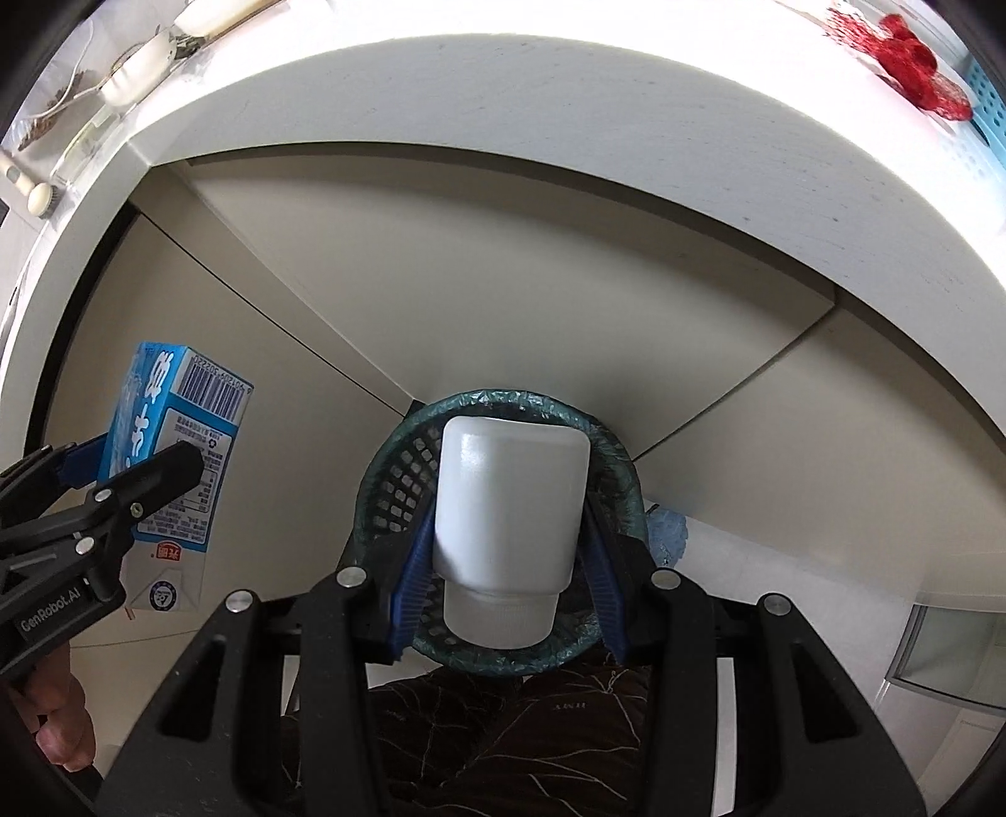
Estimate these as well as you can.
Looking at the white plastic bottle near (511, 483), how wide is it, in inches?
Approx. 1.5 in

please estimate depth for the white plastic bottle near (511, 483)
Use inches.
Approx. 3.8 in

